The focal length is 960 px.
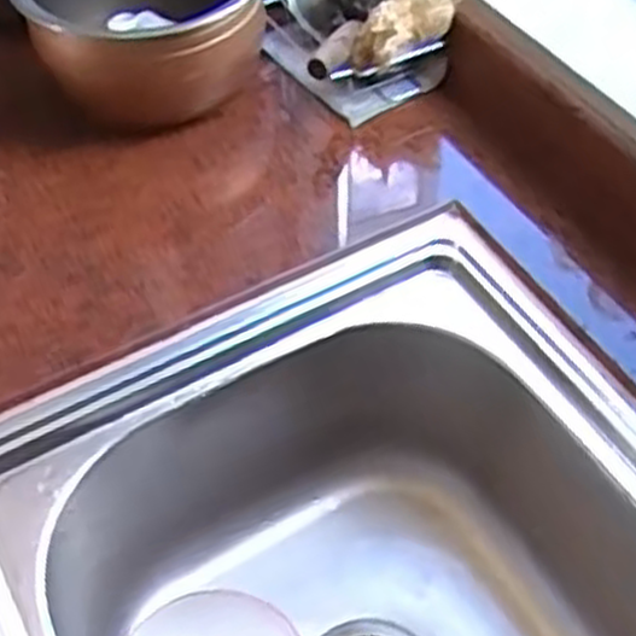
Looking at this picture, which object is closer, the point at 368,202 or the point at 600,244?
the point at 600,244

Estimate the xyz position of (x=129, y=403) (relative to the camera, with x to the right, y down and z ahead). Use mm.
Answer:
(-125, 57, 650)

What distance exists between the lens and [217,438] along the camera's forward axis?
0.70 meters

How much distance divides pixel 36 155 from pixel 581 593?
0.55 meters

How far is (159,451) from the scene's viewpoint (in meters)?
0.68

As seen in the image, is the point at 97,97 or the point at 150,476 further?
the point at 97,97

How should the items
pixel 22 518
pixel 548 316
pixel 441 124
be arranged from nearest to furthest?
pixel 22 518 < pixel 548 316 < pixel 441 124

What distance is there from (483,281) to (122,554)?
1.073 feet

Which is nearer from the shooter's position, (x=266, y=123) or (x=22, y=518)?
(x=22, y=518)

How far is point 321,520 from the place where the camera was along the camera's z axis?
793 mm

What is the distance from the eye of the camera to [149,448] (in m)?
0.67

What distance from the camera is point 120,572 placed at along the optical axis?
0.71 metres

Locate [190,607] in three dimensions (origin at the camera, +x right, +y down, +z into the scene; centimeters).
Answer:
(-9.0, 20.4, 68.8)

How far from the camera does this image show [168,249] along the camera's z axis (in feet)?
2.35

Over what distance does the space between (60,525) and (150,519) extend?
8.5 centimetres

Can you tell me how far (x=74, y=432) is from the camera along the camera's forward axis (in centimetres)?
63.8

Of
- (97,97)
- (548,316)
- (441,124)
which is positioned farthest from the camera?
(441,124)

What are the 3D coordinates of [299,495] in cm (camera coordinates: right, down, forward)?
(-1.4, 14.1, 77.2)

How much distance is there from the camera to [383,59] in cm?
76.6

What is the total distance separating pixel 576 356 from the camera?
660 millimetres

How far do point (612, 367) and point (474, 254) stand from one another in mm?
133

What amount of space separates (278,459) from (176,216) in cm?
20.1

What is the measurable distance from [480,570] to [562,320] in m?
0.22
